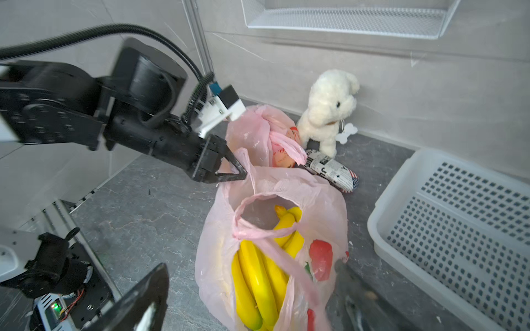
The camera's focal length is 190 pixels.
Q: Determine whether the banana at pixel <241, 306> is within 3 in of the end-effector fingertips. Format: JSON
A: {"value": false}
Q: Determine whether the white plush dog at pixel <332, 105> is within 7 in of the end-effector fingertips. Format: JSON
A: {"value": false}
